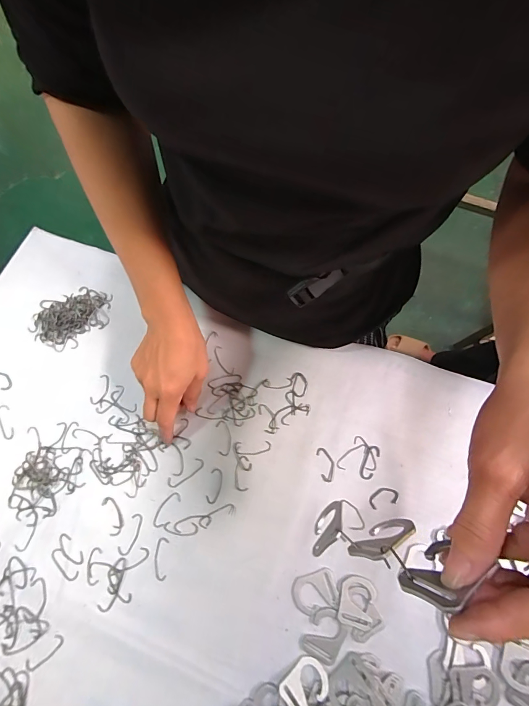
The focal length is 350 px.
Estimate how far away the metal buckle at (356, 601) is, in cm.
35.5
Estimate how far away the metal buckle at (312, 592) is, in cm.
35.9
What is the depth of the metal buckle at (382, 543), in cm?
23.1
